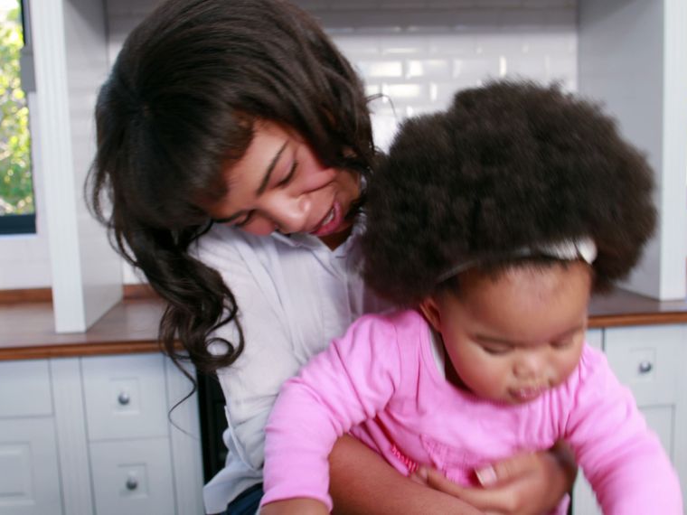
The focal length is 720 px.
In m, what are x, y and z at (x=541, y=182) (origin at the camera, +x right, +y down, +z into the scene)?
(0.21, -0.08, 0.76)

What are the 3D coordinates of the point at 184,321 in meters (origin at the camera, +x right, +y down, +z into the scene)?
(-0.27, 0.11, 1.19)

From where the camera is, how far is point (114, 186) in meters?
1.09

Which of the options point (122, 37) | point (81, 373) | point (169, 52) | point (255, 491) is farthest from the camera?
point (122, 37)

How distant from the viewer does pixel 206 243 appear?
4.00 feet

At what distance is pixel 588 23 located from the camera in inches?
93.0

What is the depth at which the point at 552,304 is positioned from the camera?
32.3 inches

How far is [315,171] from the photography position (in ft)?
3.33

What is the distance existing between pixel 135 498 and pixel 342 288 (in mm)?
980

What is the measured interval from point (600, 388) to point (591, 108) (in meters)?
0.37

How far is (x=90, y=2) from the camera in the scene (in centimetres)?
205

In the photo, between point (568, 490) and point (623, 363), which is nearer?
point (568, 490)

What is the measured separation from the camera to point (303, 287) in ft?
4.04

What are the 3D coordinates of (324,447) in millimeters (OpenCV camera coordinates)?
(-25, 243, 912)

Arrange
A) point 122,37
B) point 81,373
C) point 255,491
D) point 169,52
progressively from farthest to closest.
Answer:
point 122,37 → point 81,373 → point 255,491 → point 169,52

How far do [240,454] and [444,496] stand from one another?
1.24 feet

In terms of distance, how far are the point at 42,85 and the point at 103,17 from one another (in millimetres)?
599

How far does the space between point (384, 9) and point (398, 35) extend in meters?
0.09

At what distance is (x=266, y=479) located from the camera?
882 mm

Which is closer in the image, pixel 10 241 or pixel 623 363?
pixel 623 363

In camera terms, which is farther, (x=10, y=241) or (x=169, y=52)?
(x=10, y=241)

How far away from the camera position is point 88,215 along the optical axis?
6.20 feet

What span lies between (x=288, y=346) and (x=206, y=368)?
138 mm
